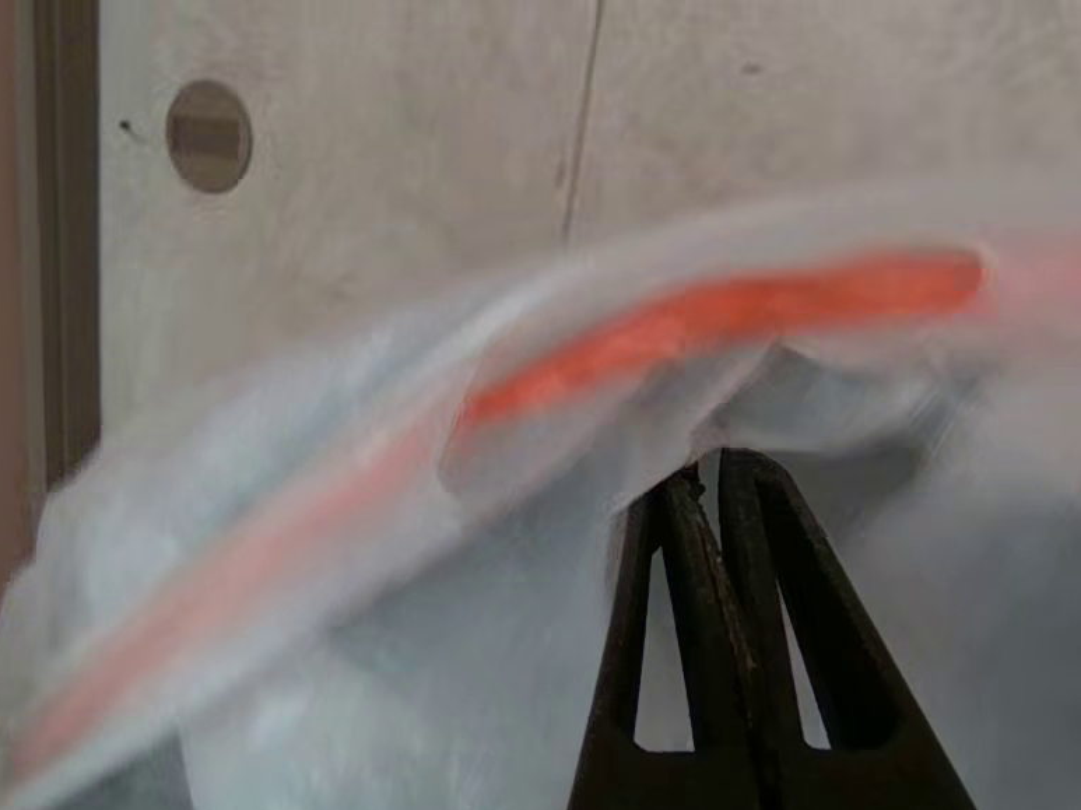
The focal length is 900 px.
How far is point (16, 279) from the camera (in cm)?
52.0
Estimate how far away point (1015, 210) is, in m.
0.377
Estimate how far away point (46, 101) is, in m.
0.504
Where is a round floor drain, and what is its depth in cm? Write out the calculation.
Pixel: (209, 116)
Opposite edges: (209, 80), (209, 192)
Size in the image = 192 - 80 = 112 px
Actual size ≈ 6.0 cm
Distance = focal length · actual size / size in the image = 900 · 6.0 / 112 = 48.2 cm
